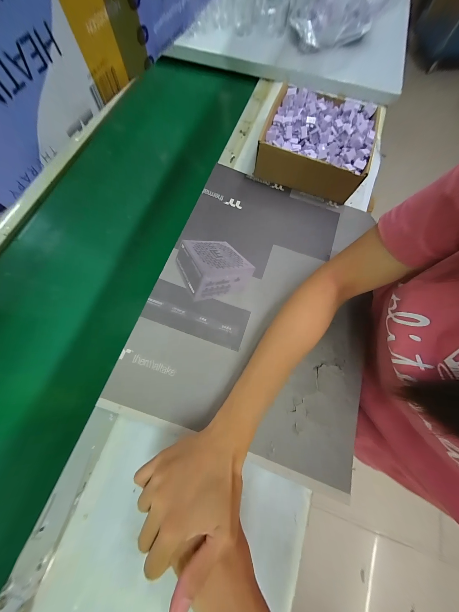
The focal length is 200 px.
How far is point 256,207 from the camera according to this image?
1.305 ft

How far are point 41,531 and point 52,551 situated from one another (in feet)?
0.092

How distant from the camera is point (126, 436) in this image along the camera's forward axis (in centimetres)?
27.8

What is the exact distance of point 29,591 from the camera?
0.235 metres

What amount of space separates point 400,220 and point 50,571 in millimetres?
572

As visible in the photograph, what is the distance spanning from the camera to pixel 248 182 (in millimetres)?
411

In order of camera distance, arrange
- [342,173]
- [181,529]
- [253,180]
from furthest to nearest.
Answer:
[253,180] → [342,173] → [181,529]

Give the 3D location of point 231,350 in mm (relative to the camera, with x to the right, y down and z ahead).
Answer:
(3, 73, 317)

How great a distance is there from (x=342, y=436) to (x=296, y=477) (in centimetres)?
8.8

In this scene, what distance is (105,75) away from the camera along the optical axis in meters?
0.138

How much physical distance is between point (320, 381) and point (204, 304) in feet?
0.725

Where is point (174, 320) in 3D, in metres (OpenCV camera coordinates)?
(-0.090, 0.024, 0.321)

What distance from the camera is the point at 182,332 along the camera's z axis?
1.044 feet

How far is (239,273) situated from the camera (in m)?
0.355

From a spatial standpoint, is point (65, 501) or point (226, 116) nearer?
point (65, 501)

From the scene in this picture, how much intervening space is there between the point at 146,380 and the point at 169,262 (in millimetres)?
195

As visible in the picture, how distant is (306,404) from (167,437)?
0.209 m

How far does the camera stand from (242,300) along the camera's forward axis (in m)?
0.340

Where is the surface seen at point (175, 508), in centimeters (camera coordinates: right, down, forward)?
(-4.8, 18.0, 17.4)

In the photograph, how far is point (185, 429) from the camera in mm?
280

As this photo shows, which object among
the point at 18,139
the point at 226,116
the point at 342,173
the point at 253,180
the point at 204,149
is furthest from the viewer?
the point at 204,149

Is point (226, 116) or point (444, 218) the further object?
point (226, 116)

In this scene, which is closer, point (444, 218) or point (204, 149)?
point (444, 218)
